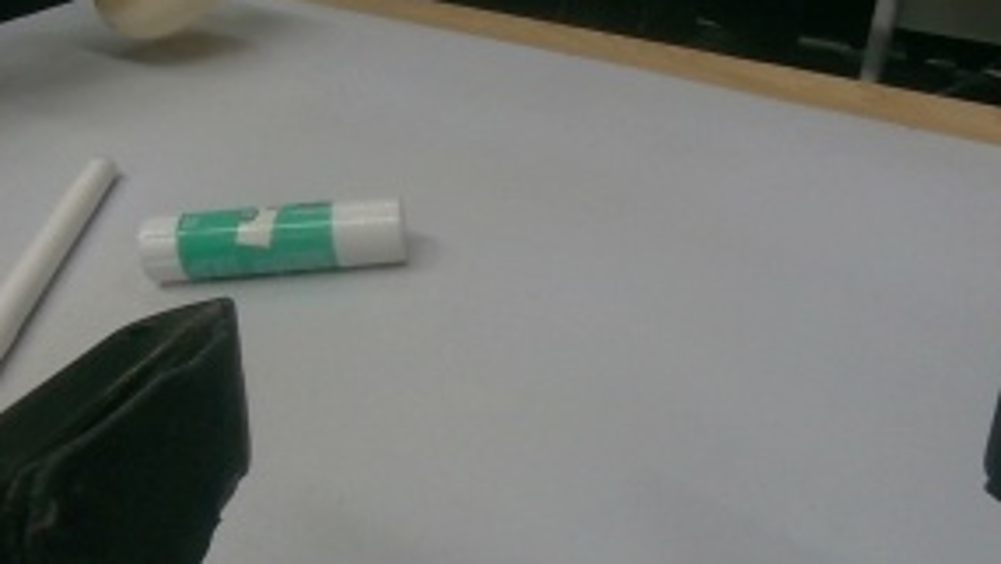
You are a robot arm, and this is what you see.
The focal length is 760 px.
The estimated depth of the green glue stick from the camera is 11.0 in.
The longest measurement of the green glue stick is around 3.7 in.
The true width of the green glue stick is 0.9 in.
